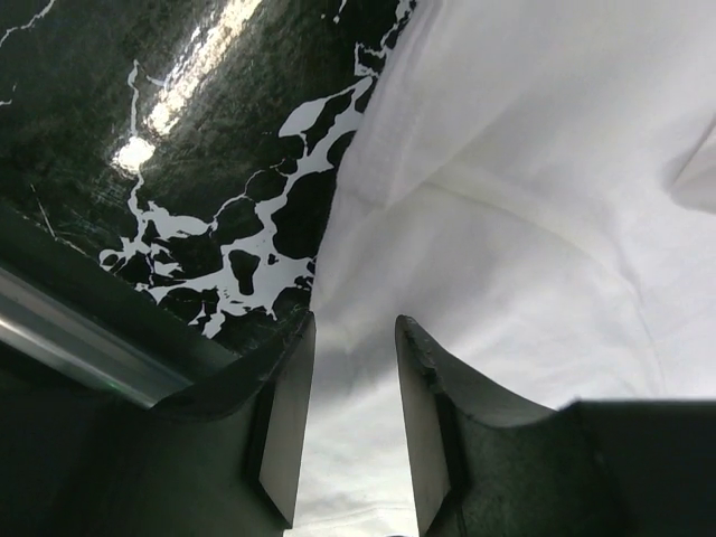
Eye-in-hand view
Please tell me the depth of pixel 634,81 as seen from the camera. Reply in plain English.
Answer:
About 125mm from the camera.
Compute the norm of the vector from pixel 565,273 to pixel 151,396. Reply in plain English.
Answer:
I'd say 161mm.
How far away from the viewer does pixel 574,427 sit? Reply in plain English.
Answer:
I'd say 38mm.
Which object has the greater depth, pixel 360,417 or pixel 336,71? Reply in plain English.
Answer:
Pixel 360,417 is the farther one.
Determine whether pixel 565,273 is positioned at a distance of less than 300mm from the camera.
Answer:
Yep
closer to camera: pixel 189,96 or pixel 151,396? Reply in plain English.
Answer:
Should be pixel 189,96.
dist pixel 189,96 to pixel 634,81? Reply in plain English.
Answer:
My estimate is 128mm.
